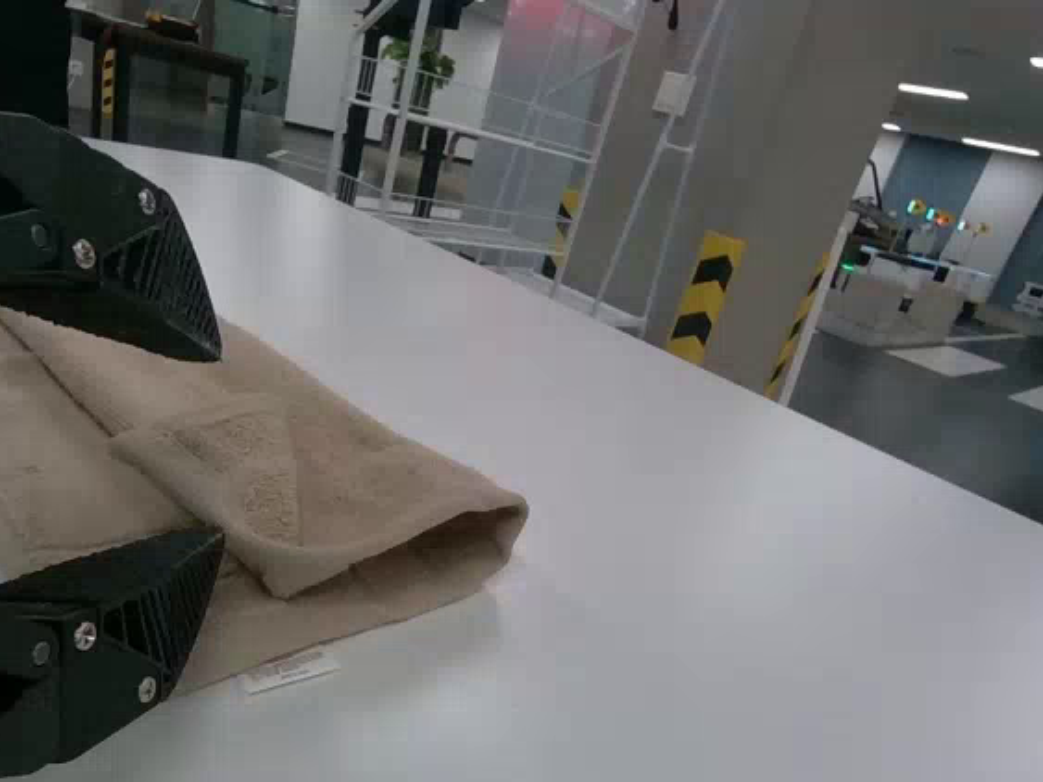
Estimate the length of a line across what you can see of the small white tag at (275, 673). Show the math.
Actual span ≈ 2.7 cm
Endpoints: (242, 683), (332, 658)
Span in pixels = √((332 - 242)² + (683 - 658)²) = 93 px
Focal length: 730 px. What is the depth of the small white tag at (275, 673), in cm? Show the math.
Depth = focal length × actual span / span in pixels = 730 × 2.7 / 93 = 21.2 cm
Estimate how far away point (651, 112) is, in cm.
238.9
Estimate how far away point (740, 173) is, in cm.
219.2
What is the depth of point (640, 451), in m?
0.434
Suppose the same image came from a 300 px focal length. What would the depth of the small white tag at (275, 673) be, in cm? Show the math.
Depth = focal length × actual span / span in pixels = 300 × 2.7 / 93 = 8.7 cm
